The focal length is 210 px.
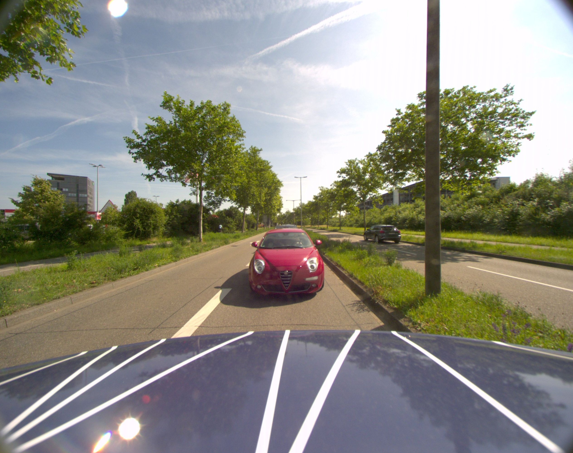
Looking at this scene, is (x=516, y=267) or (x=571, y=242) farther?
(x=571, y=242)

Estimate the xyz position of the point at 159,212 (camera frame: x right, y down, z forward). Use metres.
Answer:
(-11.65, -1.32, 19.12)

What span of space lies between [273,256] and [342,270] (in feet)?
8.28

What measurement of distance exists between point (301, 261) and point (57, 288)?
6130mm

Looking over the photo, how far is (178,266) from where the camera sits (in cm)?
860

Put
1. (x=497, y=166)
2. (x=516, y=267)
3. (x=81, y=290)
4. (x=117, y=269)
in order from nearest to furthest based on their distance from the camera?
(x=81, y=290) → (x=117, y=269) → (x=516, y=267) → (x=497, y=166)

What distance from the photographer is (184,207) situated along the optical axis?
2795cm

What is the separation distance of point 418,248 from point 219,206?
2466 centimetres

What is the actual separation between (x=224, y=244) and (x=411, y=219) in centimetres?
3379

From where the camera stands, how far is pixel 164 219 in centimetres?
2027

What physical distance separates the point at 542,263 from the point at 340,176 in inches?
979

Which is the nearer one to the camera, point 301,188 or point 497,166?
point 497,166

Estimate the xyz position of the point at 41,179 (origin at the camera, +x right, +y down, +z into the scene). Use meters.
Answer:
(-21.49, -4.13, 18.37)

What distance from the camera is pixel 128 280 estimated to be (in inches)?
241

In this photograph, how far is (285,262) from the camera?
4543 mm

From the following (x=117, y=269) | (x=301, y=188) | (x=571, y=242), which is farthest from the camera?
(x=301, y=188)

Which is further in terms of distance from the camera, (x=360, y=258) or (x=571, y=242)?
(x=571, y=242)

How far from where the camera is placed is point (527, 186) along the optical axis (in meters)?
25.1

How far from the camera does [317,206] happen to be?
197 ft

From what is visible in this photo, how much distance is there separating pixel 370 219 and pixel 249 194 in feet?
143

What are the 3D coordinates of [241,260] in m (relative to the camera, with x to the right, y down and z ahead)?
(-2.15, 1.65, 10.02)

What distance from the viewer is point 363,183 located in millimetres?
29966

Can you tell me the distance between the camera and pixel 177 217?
2428 centimetres
